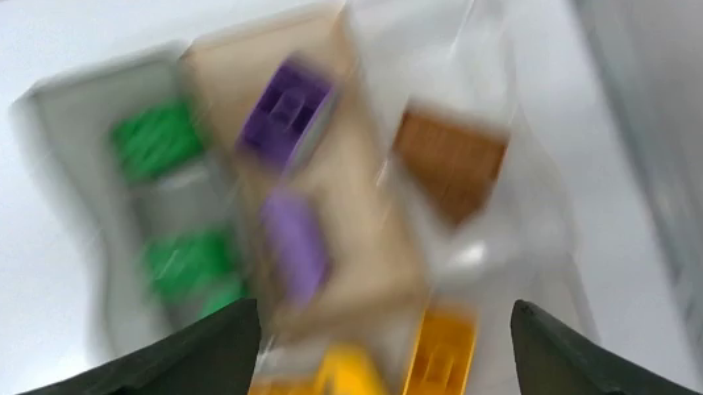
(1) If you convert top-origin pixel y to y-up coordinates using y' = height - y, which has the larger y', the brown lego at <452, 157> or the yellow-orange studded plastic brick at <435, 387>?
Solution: the brown lego
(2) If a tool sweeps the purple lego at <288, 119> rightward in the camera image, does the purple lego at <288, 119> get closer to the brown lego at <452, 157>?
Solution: yes
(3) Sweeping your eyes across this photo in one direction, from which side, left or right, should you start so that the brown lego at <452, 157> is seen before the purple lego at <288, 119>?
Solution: right
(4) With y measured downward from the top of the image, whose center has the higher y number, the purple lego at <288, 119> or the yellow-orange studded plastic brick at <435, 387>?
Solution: the yellow-orange studded plastic brick
